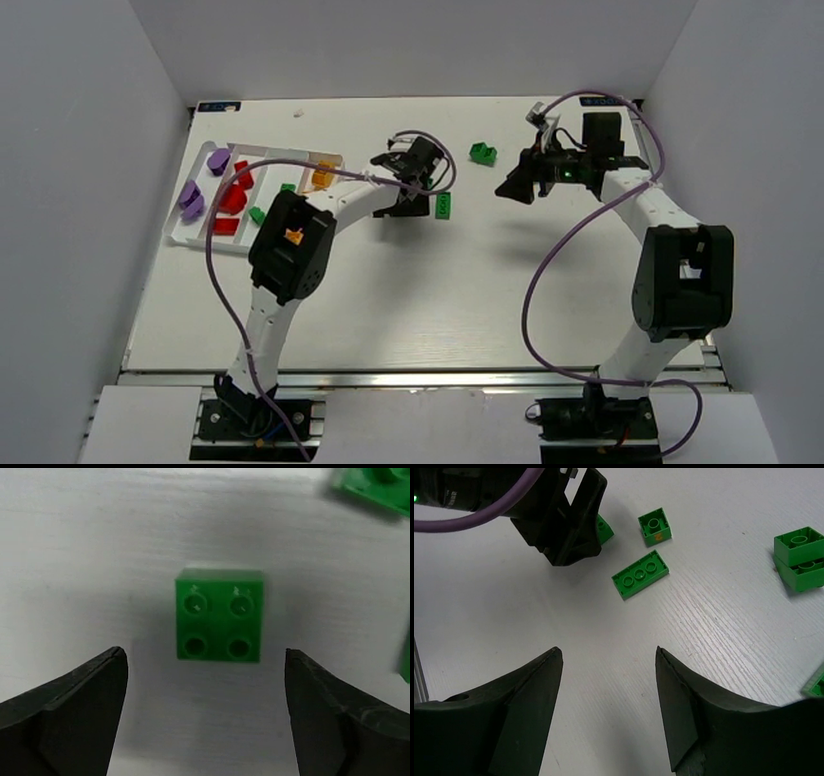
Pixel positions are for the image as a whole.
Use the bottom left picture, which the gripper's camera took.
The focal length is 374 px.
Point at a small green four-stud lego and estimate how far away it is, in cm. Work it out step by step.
Location: (218, 615)
Opposite edges: (175, 615), (262, 615)
Size in pixels = 262 - 175 = 87 px
Actual size ≈ 3.1 cm
Distance = focal length * actual size / size in pixels = 374 * 3.1 / 87 = 13.3 cm
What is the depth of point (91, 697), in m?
0.108
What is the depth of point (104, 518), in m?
0.146
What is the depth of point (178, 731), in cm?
17.5
